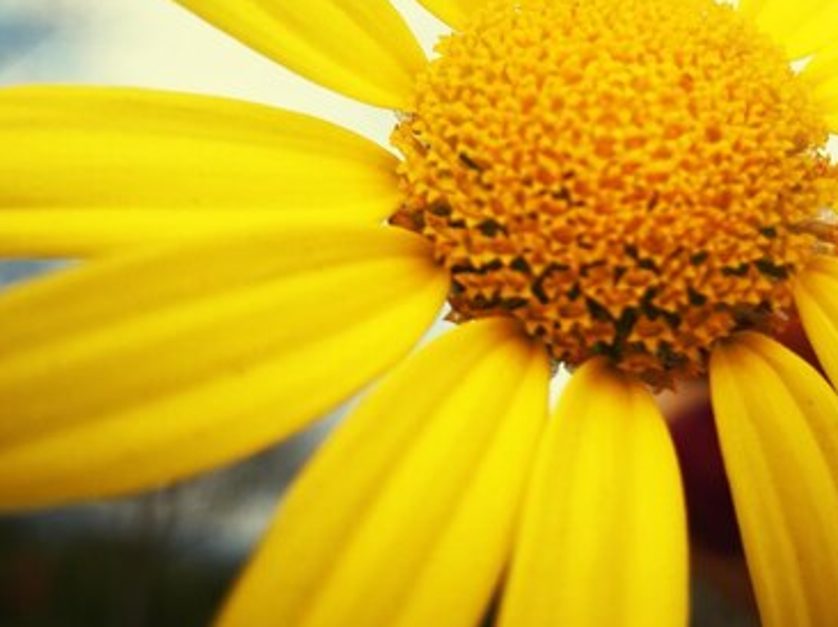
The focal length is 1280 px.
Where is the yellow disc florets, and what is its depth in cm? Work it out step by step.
Pixel: (617, 172)
Opposite edges: (420, 104), (832, 241)
Size in pixels = sqrt((832 - 420)^2 + (241 - 104)^2) = 434 px
Physical size ≈ 1.6 cm
Depth = focal length * physical size / size in pixels = 1280 * 1.6 / 434 = 4.7 cm
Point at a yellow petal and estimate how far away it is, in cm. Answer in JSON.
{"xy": [161, 360], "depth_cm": 3.8}
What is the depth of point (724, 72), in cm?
5.0
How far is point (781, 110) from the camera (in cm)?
5.0
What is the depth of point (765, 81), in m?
0.051
